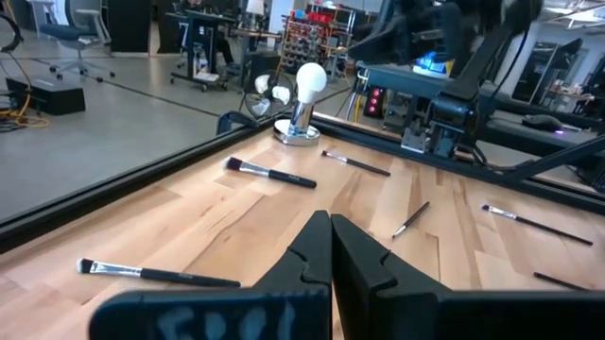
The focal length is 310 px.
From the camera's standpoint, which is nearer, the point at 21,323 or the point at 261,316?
the point at 261,316

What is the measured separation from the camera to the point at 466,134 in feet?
1.970

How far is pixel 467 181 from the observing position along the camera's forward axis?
580mm

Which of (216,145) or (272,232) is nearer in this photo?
(272,232)

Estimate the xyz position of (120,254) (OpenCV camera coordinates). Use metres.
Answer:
(-0.163, 0.072, 0.268)

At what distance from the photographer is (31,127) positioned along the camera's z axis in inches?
86.96

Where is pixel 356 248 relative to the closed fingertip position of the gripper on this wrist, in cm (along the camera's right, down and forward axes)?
(0.3, 0.0, -3.3)

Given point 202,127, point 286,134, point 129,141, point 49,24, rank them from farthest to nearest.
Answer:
point 49,24 > point 202,127 > point 129,141 > point 286,134

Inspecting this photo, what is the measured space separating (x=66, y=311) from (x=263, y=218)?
0.632 ft

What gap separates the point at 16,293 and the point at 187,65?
428.5 cm

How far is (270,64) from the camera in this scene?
3.595 m

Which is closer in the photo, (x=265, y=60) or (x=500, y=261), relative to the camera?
(x=500, y=261)

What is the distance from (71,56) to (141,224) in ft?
14.901

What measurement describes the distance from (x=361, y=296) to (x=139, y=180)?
370 millimetres

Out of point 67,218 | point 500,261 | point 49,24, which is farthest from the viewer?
point 49,24

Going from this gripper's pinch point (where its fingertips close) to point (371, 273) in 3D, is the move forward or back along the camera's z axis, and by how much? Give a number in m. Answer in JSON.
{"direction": "back", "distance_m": 0.045}

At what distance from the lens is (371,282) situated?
0.062 meters

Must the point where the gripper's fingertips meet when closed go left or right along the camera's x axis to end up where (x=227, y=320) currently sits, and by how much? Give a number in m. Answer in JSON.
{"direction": "left", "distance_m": 0.019}

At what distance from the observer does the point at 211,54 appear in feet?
13.000

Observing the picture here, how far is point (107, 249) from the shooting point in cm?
27.1

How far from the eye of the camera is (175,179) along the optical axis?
401mm

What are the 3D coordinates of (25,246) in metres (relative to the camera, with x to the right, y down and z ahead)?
(-0.237, 0.062, 0.258)

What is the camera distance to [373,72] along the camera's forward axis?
37.10 inches

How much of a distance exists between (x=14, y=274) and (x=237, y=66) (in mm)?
4351

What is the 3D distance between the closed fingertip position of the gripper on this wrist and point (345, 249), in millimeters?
30

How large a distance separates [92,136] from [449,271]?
262.9 centimetres

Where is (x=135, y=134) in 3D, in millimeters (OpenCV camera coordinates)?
(-1344, -303, 2411)
